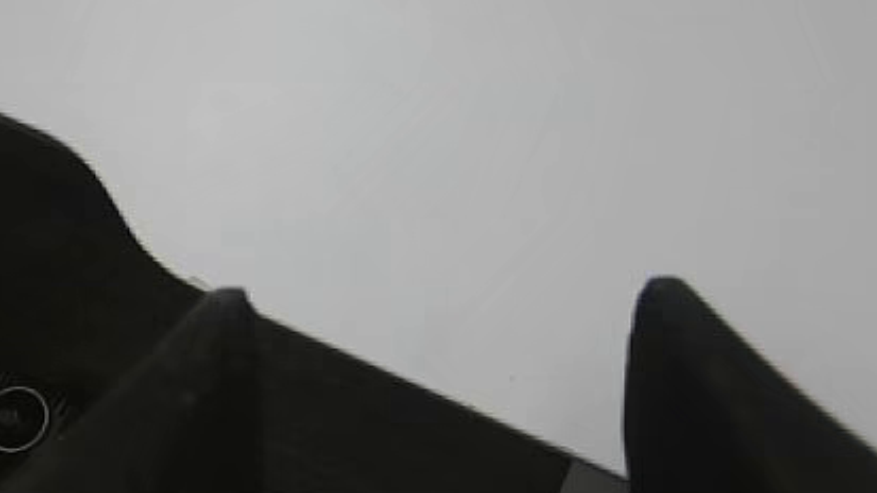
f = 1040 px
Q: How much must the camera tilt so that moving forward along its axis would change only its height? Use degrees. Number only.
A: 12
